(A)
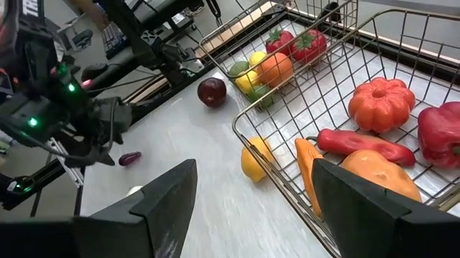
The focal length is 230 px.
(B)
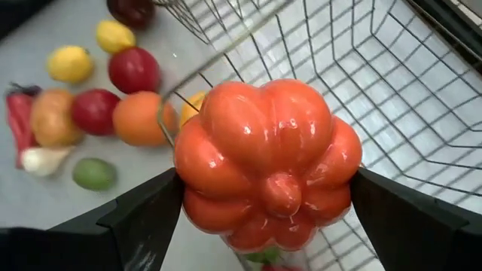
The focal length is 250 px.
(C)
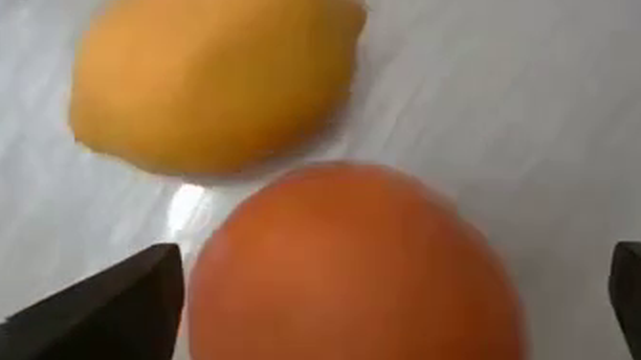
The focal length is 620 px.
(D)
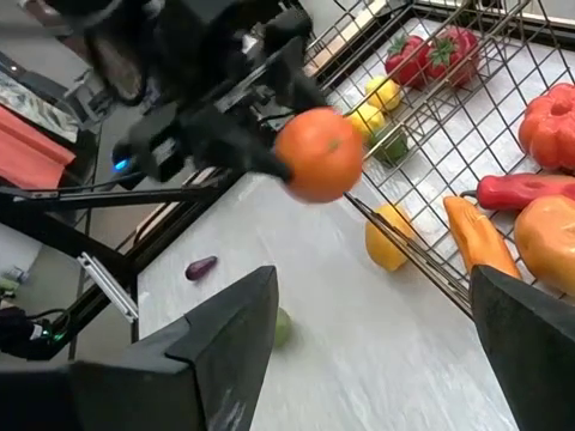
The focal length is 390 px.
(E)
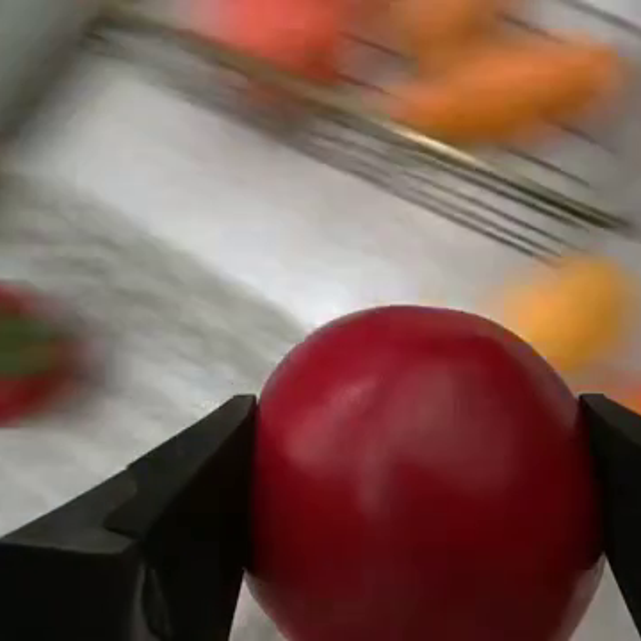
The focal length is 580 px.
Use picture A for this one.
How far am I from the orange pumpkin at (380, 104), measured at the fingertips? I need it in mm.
283

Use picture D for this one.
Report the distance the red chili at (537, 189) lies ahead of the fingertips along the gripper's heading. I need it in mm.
238

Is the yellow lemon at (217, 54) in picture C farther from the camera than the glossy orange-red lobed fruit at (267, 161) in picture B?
Yes.

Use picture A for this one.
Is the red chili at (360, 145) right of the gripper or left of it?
right

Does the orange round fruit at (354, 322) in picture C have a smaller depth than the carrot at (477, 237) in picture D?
Yes.

